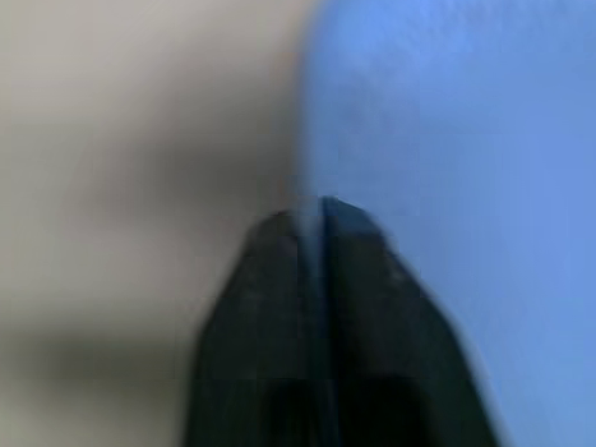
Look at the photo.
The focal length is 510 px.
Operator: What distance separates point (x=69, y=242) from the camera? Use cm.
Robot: 10.7 cm.
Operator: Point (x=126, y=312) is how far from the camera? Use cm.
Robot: 10.1 cm.
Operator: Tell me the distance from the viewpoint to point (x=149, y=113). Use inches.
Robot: 4.9 in.
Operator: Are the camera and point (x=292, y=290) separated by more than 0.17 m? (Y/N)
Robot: N.
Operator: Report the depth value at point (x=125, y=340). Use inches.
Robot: 3.9 in.
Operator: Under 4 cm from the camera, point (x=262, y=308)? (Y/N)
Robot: N.
